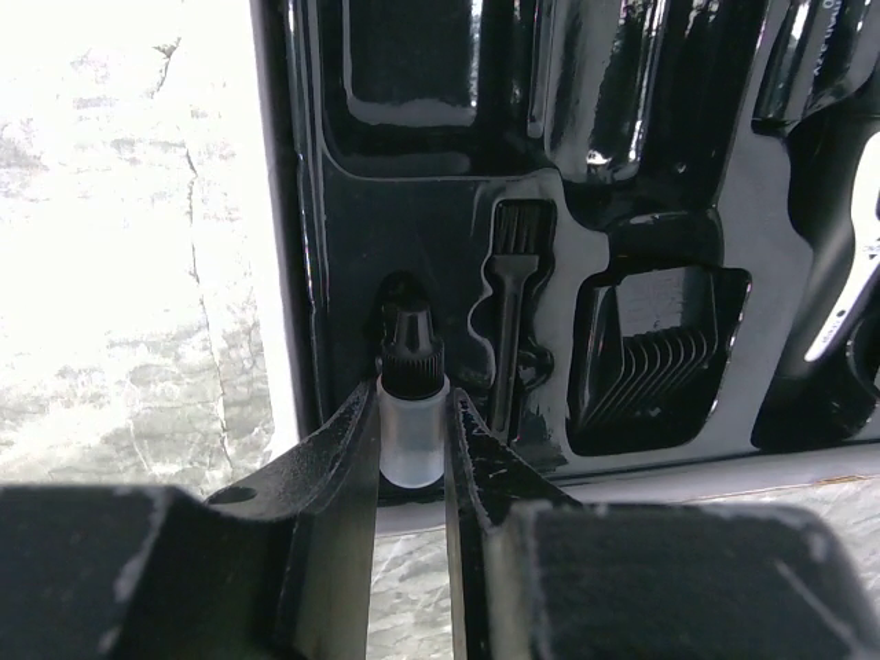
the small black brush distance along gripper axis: 19 millimeters
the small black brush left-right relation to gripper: right
